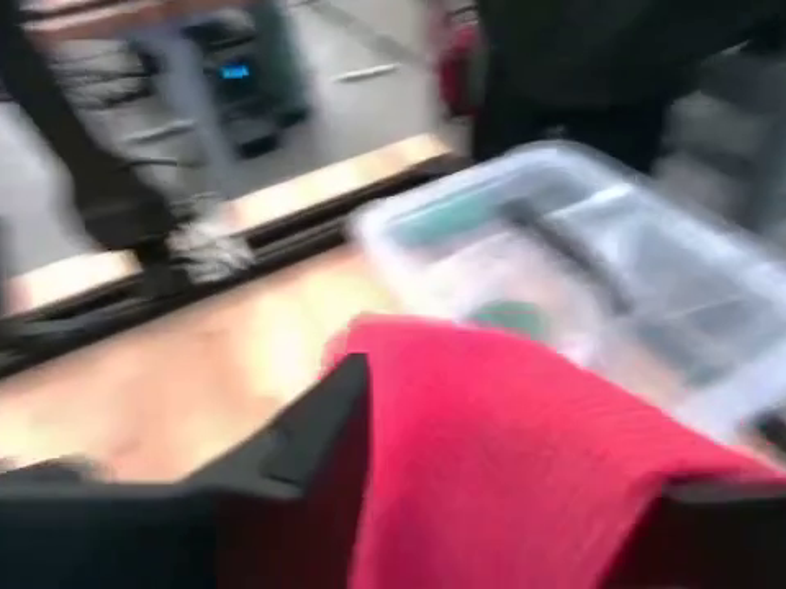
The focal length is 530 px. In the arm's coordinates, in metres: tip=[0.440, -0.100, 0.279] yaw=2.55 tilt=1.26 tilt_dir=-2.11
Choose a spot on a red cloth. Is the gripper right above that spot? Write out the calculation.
Red cloth: at (528, 458)
Spot straight below the gripper: below the picture
Offset right in the picture ≈ 0.012 m
Offset up in the picture ≈ -0.025 m, ignoring height (the point only appears above the landing spot because of the viewpoint)
Picture right, in the arm's axes = (cos(yaw), sin(yaw)) = (cos(2.55), sin(2.55)) = (-0.830, 0.558)
Picture up, in the arm's axes = (-sin(yaw), cos(yaw)) = (-0.558, -0.830)
Move = offset right · picture right + offset up · picture up = 0.012 · (-0.830, 0.558) + (-0.025) · (-0.558, -0.830) = (0.004, 0.027) m
Target = tip + move = (0.440, -0.100) + (0.004, 0.027) = (0.444, -0.073) m
Distance to move = √(0.004² + 0.027²) = 0.027 m
Lined up (within 0.02 m)? 0.027 ≥ 0.02, so no
